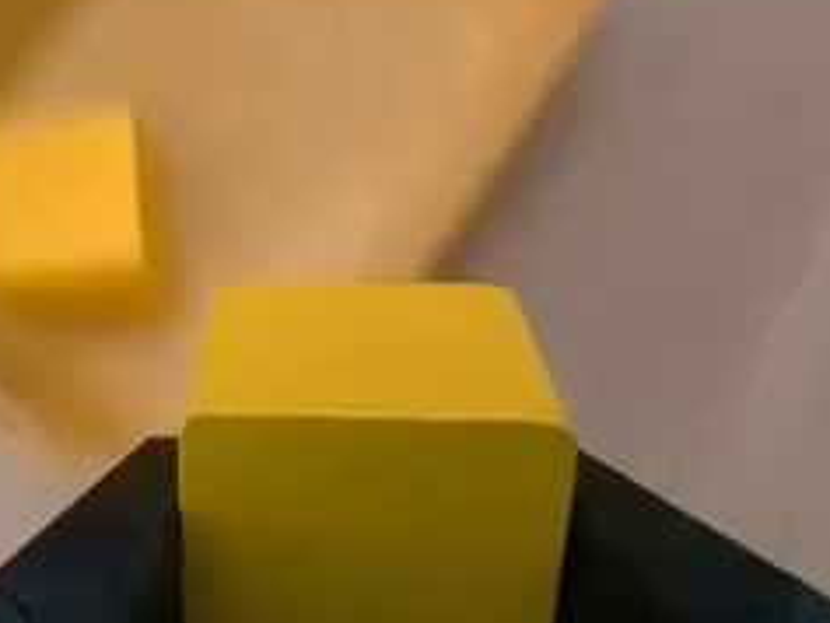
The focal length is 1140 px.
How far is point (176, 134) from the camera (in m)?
0.222
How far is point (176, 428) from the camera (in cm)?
20.8
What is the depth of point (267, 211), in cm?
21.6
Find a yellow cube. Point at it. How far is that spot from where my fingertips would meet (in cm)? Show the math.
Where the fingertips would meet: pixel (356, 510), depth ≈ 11.0 cm
Yellow cube: pixel (372, 502), depth ≈ 8.5 cm
Ahead = object depth − fingertip depth = 8.5 − 11.0 = -2.5 cm
Right of the fingertips ≈ -0.1 cm
Down from the fingertips ≈ -0.5 cm
Distance = √(ahead² + right² + down²) = √((-2.5)² + (-0.1)² + (-0.5)²) = 2.6 cm
